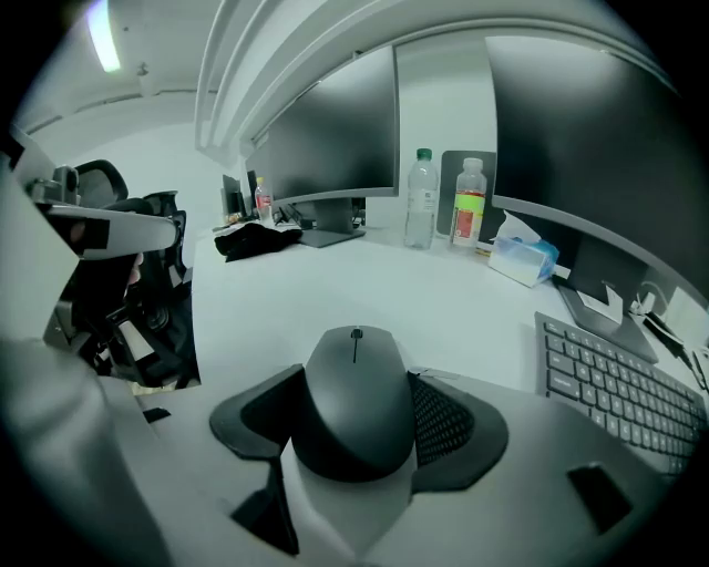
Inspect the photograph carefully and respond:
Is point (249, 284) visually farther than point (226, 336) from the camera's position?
Yes

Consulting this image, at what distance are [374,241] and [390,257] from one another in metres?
0.121

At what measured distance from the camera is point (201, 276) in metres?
0.287

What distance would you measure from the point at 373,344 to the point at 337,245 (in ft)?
1.120

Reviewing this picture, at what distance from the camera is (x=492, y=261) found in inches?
10.38

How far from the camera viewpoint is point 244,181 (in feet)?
5.055

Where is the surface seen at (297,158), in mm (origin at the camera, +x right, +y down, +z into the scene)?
(-168, -362, 395)

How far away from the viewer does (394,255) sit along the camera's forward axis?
0.334 m

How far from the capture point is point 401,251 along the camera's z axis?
352 mm

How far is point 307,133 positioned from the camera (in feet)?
1.100

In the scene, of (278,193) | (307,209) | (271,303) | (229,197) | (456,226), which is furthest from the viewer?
(229,197)

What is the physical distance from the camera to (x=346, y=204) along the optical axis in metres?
0.431

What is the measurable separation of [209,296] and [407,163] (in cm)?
85.5

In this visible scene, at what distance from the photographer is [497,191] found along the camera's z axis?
179mm

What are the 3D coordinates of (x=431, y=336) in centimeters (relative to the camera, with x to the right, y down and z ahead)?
(6.9, 4.6, 14.1)

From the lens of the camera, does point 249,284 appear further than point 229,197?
No

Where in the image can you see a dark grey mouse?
[356,416]

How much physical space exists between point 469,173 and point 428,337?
1.109ft
